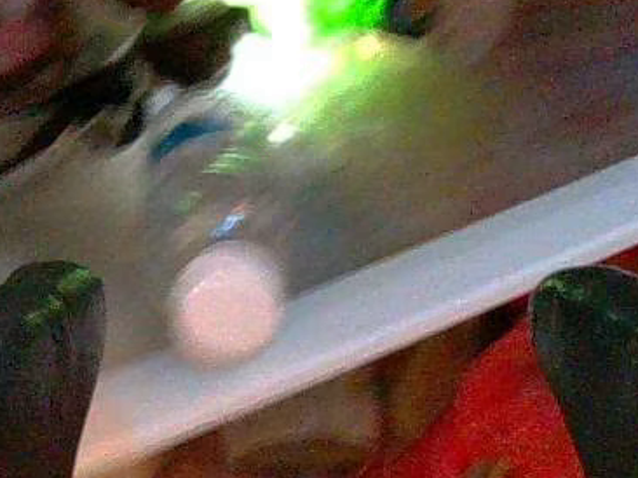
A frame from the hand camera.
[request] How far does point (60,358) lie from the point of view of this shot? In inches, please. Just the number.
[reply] 3.2
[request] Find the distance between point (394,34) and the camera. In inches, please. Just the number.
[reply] 15.4
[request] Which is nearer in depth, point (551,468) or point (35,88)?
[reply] point (551,468)
